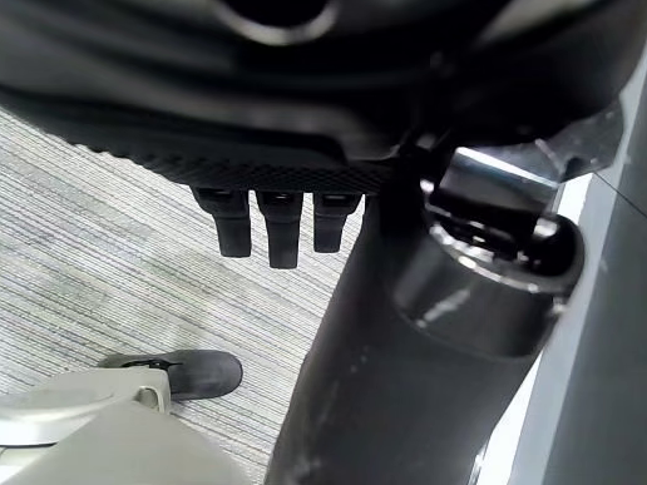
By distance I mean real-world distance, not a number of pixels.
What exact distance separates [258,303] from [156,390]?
29.4 cm

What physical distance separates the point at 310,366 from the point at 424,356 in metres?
0.03

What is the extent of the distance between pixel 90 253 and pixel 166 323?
0.14 m

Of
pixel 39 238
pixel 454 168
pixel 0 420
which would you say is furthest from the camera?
pixel 39 238

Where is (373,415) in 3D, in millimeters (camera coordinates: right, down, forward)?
(10, 34, 73)

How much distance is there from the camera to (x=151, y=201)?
582mm

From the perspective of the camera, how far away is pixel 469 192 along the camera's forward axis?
0.06 metres

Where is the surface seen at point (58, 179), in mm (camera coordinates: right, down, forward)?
(-373, -87, 548)

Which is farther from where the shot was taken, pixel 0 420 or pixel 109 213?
pixel 109 213

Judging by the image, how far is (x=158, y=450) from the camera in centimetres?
16.5

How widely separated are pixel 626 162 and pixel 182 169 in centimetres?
83.5

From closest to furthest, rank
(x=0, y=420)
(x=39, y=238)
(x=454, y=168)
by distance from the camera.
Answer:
(x=454, y=168) < (x=0, y=420) < (x=39, y=238)

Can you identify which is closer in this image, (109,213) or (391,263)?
(391,263)

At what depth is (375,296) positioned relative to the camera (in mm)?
67

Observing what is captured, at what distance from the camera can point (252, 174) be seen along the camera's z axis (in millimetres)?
76

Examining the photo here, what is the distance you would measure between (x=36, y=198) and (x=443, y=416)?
633mm

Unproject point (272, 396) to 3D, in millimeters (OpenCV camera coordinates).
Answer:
(-79, 241, 586)

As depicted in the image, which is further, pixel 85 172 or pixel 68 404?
pixel 85 172

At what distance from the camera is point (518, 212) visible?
61 millimetres

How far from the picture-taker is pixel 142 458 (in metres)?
0.15

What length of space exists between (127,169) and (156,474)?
531 millimetres

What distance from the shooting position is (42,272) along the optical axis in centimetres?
52.3

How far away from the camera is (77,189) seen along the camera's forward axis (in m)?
0.55
